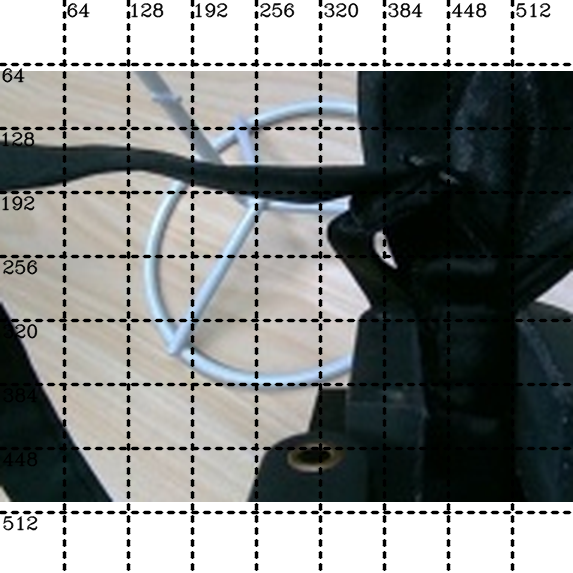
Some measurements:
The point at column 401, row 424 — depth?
It's roughly 7 cm from the lens.
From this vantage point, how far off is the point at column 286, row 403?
26 cm or so.
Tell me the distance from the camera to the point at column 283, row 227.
About 29 cm.
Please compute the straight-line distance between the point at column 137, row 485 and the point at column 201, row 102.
Straight line: 19 cm.
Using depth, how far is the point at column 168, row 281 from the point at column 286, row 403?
Straight line: 8 cm.
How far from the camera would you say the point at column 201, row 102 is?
Somewhere near 34 cm.
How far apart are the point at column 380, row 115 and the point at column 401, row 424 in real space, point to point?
Around 5 cm.
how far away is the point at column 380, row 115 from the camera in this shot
10 cm.
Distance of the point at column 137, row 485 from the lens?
Close to 27 cm.
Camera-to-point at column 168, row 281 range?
Approximately 30 cm.
